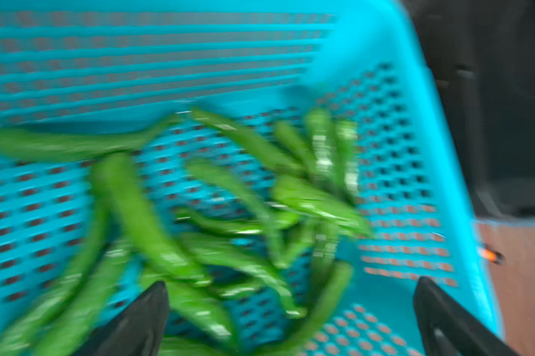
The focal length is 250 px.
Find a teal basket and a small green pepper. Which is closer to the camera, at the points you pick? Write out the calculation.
Teal basket: at (88, 41), depth ≈ 12.2 cm
Small green pepper: at (211, 248), depth ≈ 16.7 cm
Depths: 12.2 < 16.7
Answer: teal basket
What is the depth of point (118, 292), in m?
0.16
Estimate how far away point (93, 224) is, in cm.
15.1
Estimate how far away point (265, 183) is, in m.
0.21
